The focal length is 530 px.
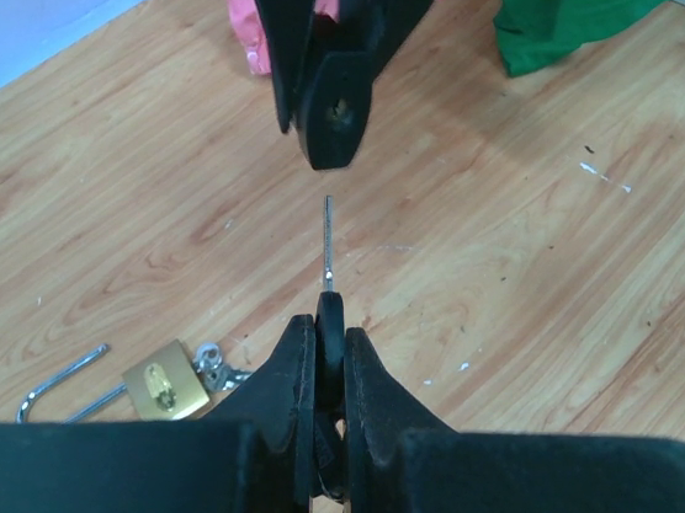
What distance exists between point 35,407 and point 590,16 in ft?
1.49

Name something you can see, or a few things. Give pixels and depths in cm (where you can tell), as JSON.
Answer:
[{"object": "key", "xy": [330, 305]}, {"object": "brass padlock", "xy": [165, 381], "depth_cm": 35.3}, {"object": "wooden table", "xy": [567, 241], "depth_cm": 38.5}]

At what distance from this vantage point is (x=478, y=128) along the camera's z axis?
453 mm

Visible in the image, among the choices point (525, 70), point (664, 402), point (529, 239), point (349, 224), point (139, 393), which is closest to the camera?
point (664, 402)

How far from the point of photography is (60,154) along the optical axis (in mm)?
512

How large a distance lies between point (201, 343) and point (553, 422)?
24.2 cm

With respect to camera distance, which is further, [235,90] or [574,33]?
[235,90]

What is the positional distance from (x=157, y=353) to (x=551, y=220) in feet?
0.99

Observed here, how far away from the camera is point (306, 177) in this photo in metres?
0.45

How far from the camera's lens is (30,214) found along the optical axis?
477 mm

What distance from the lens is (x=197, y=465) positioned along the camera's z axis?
0.107 ft

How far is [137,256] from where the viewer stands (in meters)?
0.43

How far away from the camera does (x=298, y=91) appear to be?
0.23 m

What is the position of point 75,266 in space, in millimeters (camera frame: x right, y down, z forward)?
(-222, 8, 437)

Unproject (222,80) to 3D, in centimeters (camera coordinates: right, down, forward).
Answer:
(-12.1, -17.7, 53.6)

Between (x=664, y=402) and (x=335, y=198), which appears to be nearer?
(x=664, y=402)

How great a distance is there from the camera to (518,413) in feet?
1.07

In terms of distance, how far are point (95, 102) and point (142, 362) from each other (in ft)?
1.04
